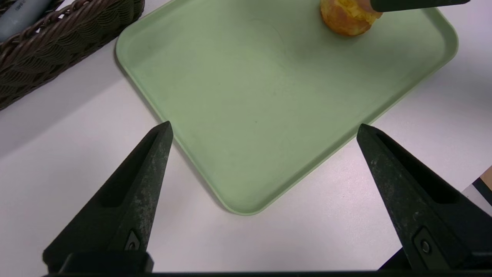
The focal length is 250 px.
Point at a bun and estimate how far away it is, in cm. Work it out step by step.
Pixel: (347, 19)
Edges: (322, 18), (378, 18)
Apparent size = 378 - 322 = 56 px
True size: about 6.5 cm
Depth = focal length * true size / apparent size = 250 * 6.5 / 56 = 29.0 cm
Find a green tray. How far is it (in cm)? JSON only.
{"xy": [265, 87], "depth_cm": 31.0}
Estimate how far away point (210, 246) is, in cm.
27.9
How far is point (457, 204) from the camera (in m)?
0.074
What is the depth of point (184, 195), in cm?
28.6
